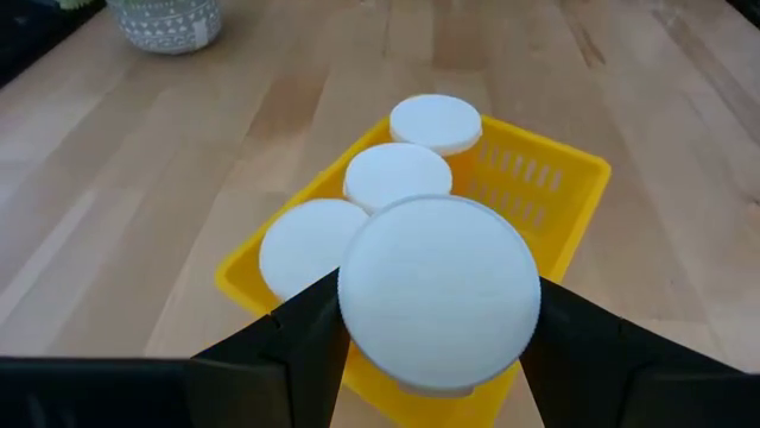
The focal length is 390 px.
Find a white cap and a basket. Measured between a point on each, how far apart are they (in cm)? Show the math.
White cap: at (439, 289), depth: about 8.2 cm
Basket: at (539, 180), depth: about 20.1 cm
Difference in the image plane: about 7.8 cm
Depth difference = 20.1 - 8.2 = 11.9 cm
Total distance = sqrt(difference in the image plane^2 + depth difference^2) = sqrt(7.8^2 + 11.9^2) = 14.2 cm
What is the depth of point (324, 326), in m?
0.077
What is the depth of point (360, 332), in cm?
8.0
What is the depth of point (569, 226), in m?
0.166
